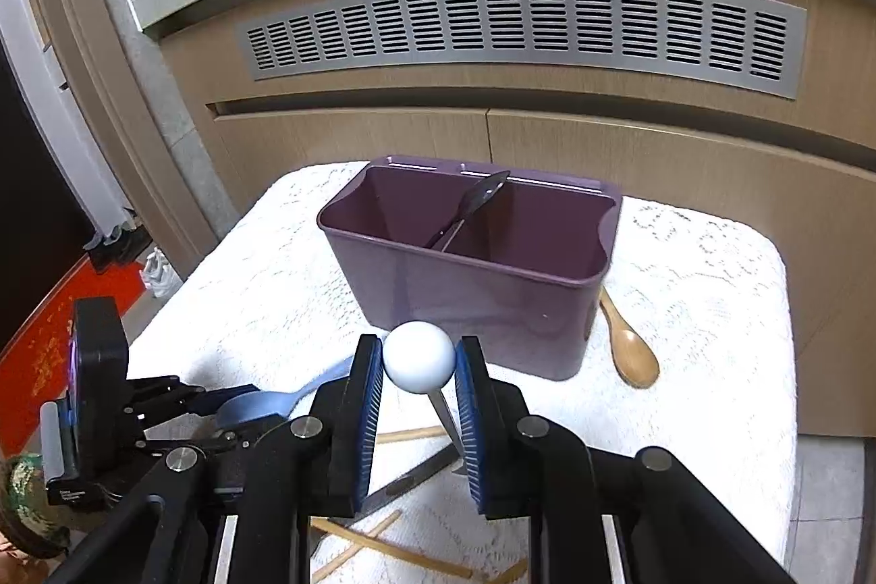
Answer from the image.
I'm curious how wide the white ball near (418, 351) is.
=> roughly 2.0 centimeters
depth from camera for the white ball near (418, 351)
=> roughly 11.4 centimeters
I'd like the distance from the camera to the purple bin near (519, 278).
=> roughly 21.3 centimeters
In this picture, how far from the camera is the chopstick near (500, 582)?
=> roughly 17.1 centimeters
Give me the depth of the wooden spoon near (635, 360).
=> roughly 24.9 centimeters
